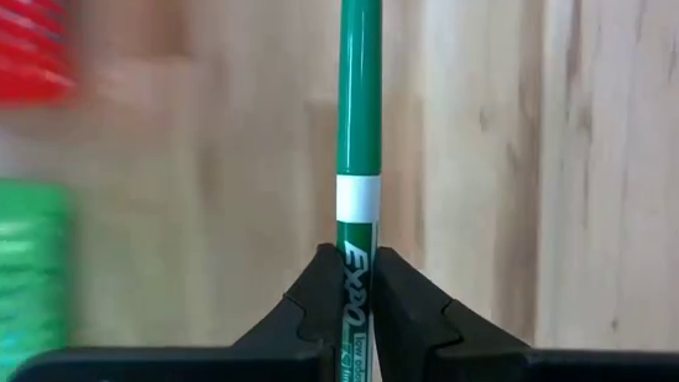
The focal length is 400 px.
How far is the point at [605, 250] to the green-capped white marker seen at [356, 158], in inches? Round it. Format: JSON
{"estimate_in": 4}

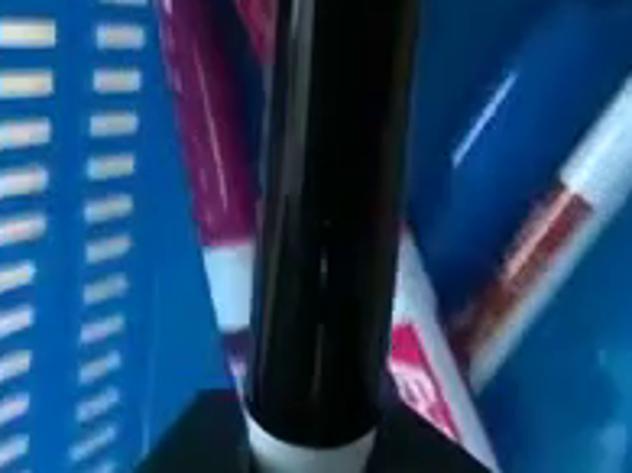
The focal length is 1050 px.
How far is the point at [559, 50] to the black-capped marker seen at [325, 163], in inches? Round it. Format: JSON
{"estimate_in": 4}

